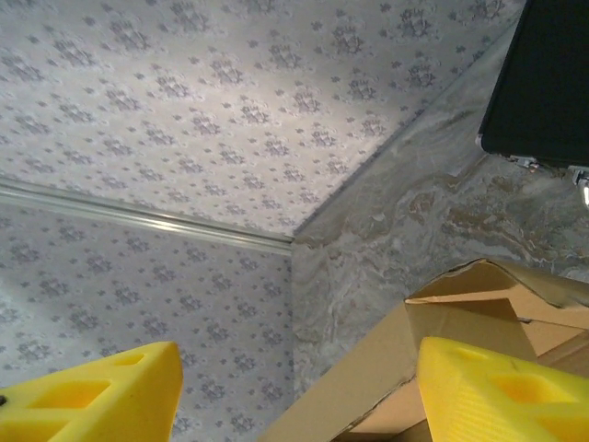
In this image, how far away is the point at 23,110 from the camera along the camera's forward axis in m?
0.564

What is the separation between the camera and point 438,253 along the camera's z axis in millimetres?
471

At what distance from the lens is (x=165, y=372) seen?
0.084 meters

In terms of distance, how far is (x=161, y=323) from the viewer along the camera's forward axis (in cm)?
73.9

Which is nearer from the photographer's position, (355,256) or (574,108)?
(574,108)

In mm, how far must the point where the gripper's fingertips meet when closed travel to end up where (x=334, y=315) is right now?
593

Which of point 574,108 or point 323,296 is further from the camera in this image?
point 323,296

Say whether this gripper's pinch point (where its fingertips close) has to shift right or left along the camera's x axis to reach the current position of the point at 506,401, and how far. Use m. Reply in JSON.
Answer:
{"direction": "right", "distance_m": 0.035}

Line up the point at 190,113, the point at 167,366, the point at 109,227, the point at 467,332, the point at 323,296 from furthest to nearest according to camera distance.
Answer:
the point at 109,227 → the point at 323,296 → the point at 190,113 → the point at 467,332 → the point at 167,366

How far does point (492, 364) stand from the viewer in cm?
7.4

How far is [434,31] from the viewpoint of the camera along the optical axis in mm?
465

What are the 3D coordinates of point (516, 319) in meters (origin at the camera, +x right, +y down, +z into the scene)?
(0.094, 0.042, 0.152)

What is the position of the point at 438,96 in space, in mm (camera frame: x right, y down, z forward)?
(222, -194, 555)

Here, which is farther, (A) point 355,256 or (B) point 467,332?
(A) point 355,256

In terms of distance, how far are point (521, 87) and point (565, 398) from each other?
355mm

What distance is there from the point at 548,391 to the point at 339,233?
64.6 cm

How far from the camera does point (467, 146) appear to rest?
464 millimetres

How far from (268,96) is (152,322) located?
0.506 metres

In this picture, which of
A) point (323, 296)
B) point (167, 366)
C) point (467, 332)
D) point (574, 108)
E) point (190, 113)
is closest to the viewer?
point (167, 366)

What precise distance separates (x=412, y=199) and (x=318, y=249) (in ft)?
0.933

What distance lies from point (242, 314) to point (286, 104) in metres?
0.486

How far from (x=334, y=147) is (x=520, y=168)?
32.7 centimetres

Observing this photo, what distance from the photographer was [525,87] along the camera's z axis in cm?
33.0

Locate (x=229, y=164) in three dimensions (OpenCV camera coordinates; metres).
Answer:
(-0.127, -0.110, 0.691)

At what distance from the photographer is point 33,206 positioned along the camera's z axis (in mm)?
734

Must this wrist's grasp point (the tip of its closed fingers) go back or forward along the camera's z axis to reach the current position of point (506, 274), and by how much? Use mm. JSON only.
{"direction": "forward", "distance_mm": 46}

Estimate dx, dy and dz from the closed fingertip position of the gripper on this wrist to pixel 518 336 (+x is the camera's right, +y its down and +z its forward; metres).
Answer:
(0.091, 0.012, 0.054)
